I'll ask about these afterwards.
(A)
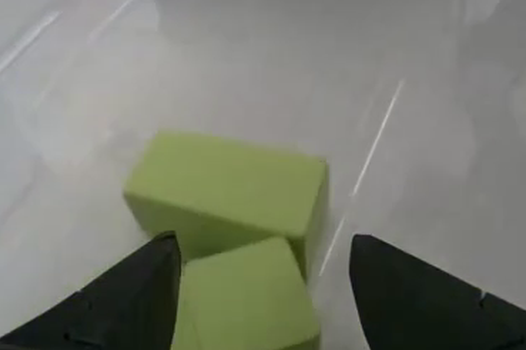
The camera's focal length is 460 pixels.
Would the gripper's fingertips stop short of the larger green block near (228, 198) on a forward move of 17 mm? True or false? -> True
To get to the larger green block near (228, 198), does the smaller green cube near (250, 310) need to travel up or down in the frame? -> Up
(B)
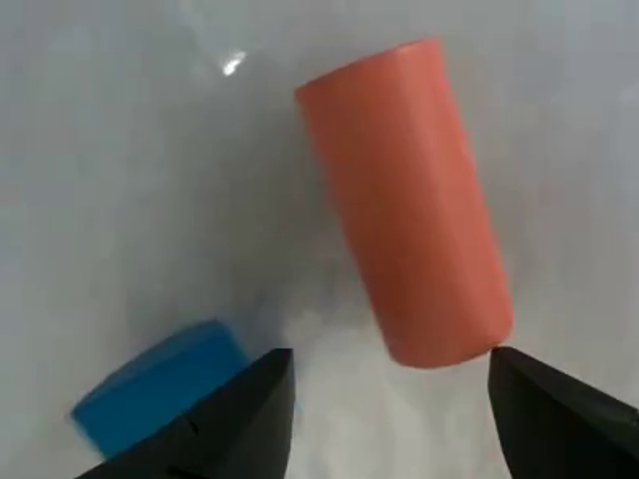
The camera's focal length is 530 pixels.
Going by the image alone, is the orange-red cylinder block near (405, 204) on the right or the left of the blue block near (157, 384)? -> Right
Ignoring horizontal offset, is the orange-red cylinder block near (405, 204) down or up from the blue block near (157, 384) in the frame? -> Up
